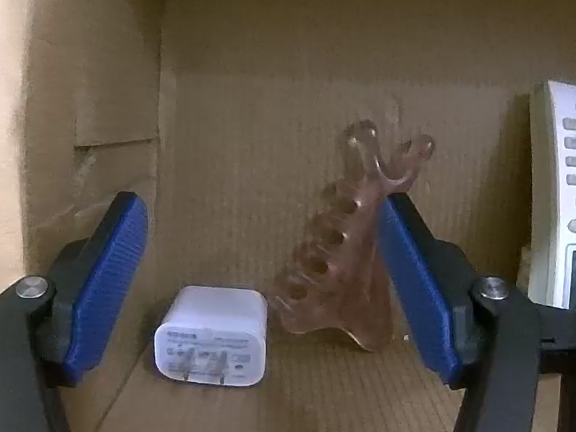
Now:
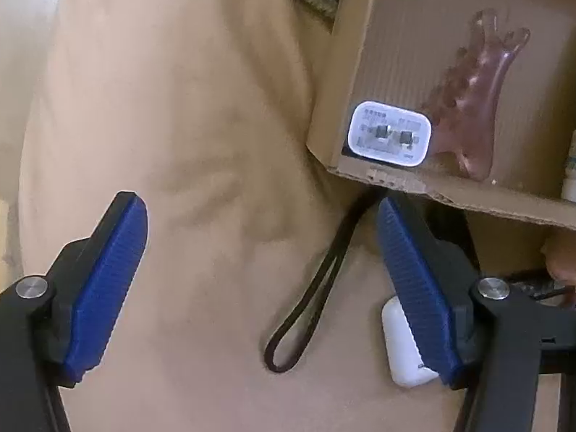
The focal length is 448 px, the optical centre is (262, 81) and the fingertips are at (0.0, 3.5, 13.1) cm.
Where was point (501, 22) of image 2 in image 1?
[389, 129]
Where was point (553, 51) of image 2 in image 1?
[479, 148]
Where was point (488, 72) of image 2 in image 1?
[368, 218]
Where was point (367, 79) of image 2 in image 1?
[197, 257]
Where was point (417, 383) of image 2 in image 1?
out of view
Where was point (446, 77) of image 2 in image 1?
[311, 229]
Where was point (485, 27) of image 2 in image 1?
[360, 148]
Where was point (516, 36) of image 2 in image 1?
[414, 147]
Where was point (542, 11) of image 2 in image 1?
[456, 89]
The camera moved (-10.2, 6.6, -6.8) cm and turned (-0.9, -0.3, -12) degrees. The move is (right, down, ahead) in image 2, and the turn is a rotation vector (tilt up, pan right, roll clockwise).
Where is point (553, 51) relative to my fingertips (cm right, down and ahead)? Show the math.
Same point in image 1: (479, 148)
Lens distortion: too large to triangulate
Estimated depth ≈ 25.2 cm
Right of the camera ≈ 19.4 cm
Down from the camera ≈ -2.0 cm
From the fingertips = (right, down, depth) - fingertips = (19.4, -2.0, 25.2) - (0.0, 3.5, 13.1) = (19.4, -5.5, 12.1) cm
Between the fingers? no
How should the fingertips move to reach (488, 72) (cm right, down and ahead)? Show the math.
Same point in image 1: (368, 218)
Lens distortion: large, but it has little effect on this depth
With the camera's turn undone = (368, 218) rotated by (0.9, 0.3, 12) degrees = (340, 230)
Disparity in y = 230 - 72 = 158 px
Pixels from centre = 230 - 81 = 149 px
Depth = (focal length × move down - pixels from centre × move ahead) / disparity = (448 × 6.6 - 149 × (-6.8)) / 158 = (2956.8 - (-1013.2)) / 158 = 3970 / 158 = 25.1 cm
Right of the camera ≈ 13.9 cm
Down from the camera ≈ -0.5 cm
From the fingertips = (right, down, depth) - fingertips = (13.9, -0.5, 25.1) - (0.0, 3.5, 13.1) = (13.9, -4.0, 12.0) cm
Between the fingers? no
